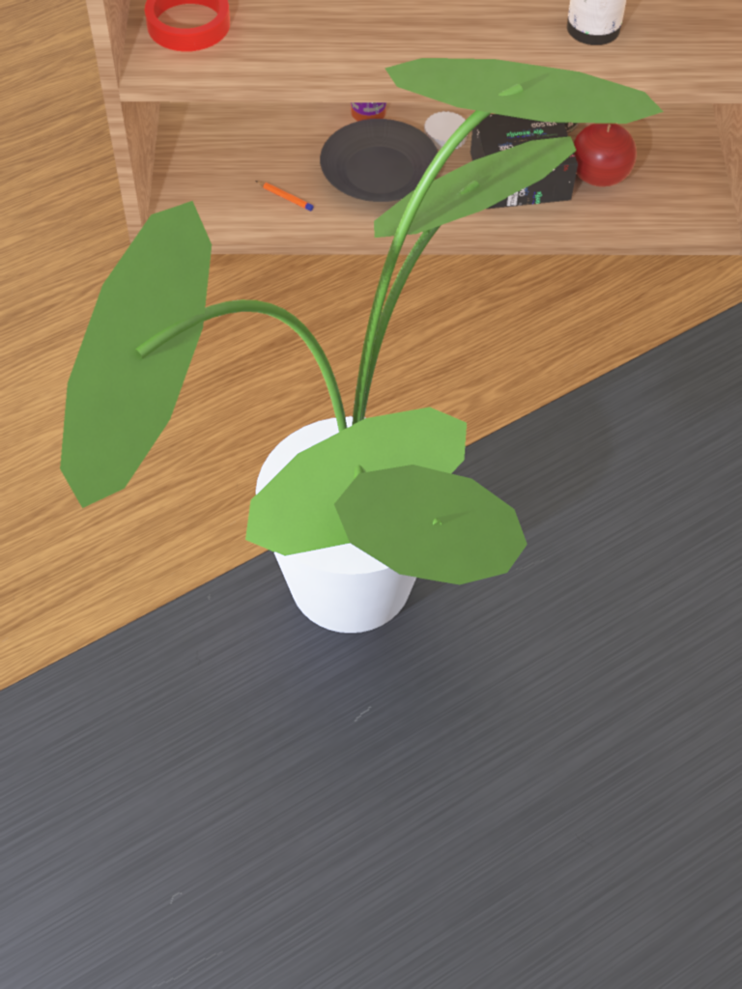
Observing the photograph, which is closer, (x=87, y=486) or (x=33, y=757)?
(x=87, y=486)

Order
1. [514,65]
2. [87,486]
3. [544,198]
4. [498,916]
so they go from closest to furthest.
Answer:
[87,486] < [514,65] < [498,916] < [544,198]

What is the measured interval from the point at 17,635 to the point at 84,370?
111.3cm

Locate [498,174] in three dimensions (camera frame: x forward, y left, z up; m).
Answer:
(0.529, -0.048, 0.120)

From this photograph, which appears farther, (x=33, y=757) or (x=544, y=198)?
(x=544, y=198)

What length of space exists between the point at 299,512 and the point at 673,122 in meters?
1.54

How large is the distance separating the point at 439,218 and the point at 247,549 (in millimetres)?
1055

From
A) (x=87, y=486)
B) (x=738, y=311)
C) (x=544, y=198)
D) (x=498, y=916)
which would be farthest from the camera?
(x=544, y=198)

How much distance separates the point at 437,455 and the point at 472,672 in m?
0.15

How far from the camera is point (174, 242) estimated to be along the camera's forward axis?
1.392ft

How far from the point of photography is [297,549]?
51.4 centimetres

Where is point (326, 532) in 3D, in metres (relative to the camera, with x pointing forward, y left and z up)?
(0.518, 0.017, -0.014)

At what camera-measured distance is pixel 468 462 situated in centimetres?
71.7

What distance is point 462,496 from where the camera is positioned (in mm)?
525

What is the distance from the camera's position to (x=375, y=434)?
1.754 ft

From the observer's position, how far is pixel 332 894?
59.2 cm

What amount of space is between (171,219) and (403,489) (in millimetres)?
136

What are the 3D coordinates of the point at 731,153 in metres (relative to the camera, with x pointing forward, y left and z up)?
(1.826, -0.468, 0.443)

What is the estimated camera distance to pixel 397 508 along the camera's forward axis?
50.3 centimetres

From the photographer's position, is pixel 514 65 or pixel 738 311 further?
pixel 738 311

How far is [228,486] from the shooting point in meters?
1.58

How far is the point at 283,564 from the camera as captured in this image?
2.036 feet

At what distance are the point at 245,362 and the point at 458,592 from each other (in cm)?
104.7
